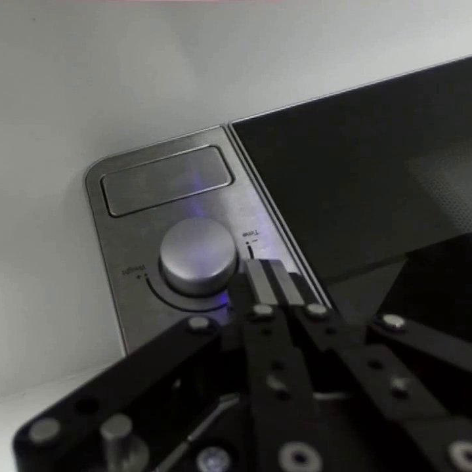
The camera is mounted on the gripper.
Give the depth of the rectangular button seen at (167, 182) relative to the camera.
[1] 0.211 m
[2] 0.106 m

1

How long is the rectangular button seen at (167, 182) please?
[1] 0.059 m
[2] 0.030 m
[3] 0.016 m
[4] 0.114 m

1

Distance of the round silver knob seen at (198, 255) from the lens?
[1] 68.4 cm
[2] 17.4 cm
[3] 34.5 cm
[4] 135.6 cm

2

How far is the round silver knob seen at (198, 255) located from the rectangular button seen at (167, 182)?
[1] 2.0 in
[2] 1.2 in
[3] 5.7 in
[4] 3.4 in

1

